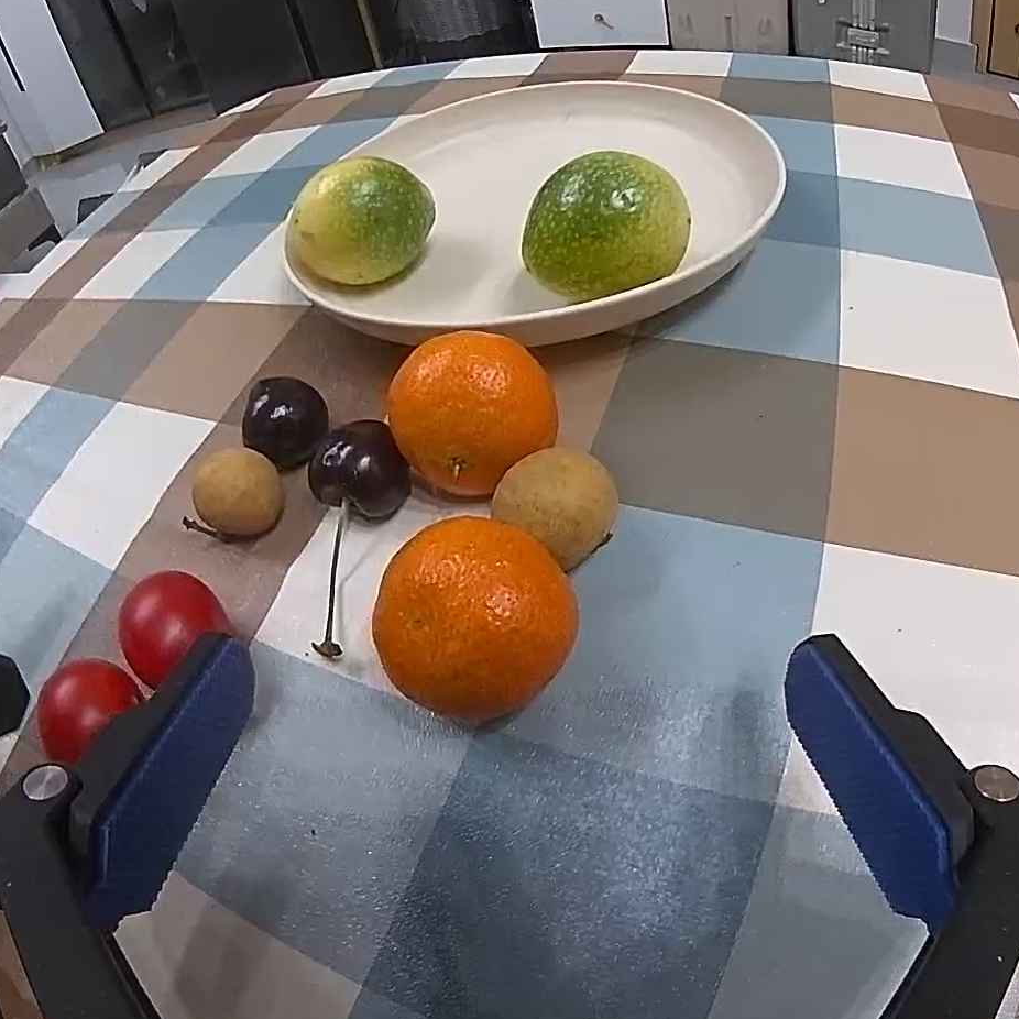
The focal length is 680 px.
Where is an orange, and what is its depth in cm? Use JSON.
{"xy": [477, 612], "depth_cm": 12.2}
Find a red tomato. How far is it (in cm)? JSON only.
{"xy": [171, 607], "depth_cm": 13.0}
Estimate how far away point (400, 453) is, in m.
0.18
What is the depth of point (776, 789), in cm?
12.0
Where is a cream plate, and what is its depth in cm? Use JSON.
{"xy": [483, 155], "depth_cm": 31.2}
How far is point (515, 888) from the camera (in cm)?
11.6
